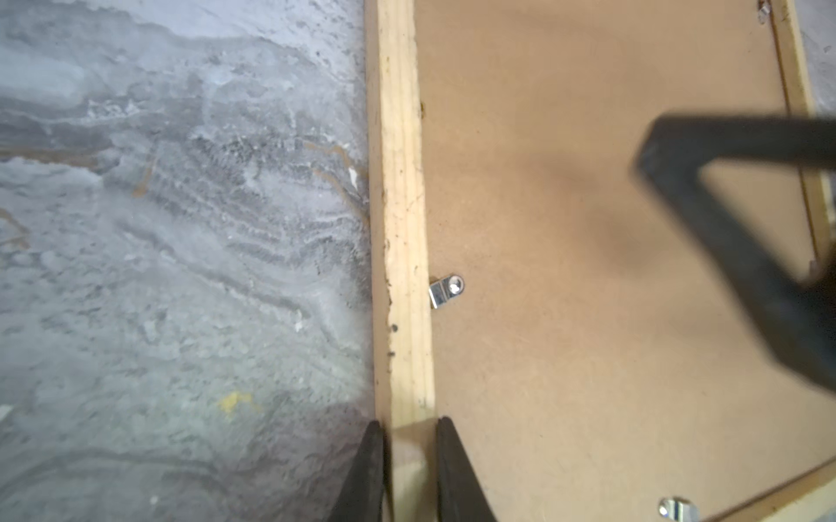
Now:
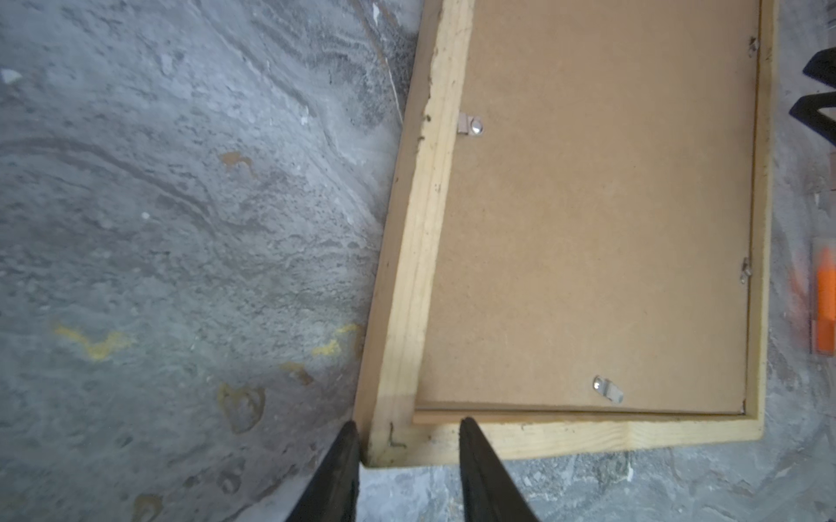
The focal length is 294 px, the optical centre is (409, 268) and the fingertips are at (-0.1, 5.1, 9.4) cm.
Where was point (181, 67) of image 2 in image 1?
[165, 327]
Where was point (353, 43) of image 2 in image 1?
[335, 220]
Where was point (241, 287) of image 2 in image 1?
out of view
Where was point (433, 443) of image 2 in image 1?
out of view
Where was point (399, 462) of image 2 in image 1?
out of view
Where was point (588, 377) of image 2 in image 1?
[651, 506]
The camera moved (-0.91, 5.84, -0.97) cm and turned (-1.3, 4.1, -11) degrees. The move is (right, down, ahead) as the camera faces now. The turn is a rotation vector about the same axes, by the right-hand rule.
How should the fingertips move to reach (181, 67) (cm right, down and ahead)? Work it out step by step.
Same point in image 1: (165, 327)
Lens distortion: small
Without the rotation = (165, 327) rotated by (1.3, -4.1, 11) degrees = (121, 271)
Parallax in y = 271 - 67 = 204 px
Pixels from centre = 271 - 268 = 3 px
Depth = (focal length · move down - pixels from centre · move ahead) / parallax = (294 · 5.84 - 3 · (-0.97)) / 204 = (1716.96 - (-2.91)) / 204 = 1719.87 / 204 = 8.4 cm
Right of the camera ≈ -6.5 cm
Down from the camera ≈ -5.4 cm
From the fingertips = (right, down, depth) - fingertips = (-6.5, -5.4, 8.4) - (-0.1, 5.1, 9.4) = (-6.4, -10.5, -1.0) cm
Between the fingers? no
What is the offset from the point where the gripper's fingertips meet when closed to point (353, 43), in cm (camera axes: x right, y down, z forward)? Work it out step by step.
Same point in image 1: (335, 220)
Lens distortion: small
Without the rotation = (335, 220) rotated by (1.3, -4.1, 11) degrees = (323, 197)
Parallax in y = 197 - 43 = 154 px
Pixels from centre = 197 - 268 = -71 px
Depth = (focal length · move down - pixels from centre · move ahead) / parallax = (294 · 5.84 - (-71) · (-0.97)) / 154 = (1716.96 - 68.87) / 154 = 1648.09 / 154 = 10.7 cm
Right of the camera ≈ -2.0 cm
Down from the camera ≈ -7.7 cm
From the fingertips = (right, down, depth) - fingertips = (-2.0, -7.7, 10.7) - (-0.1, 5.1, 9.4) = (-1.9, -12.8, 1.3) cm
Between the fingers? no
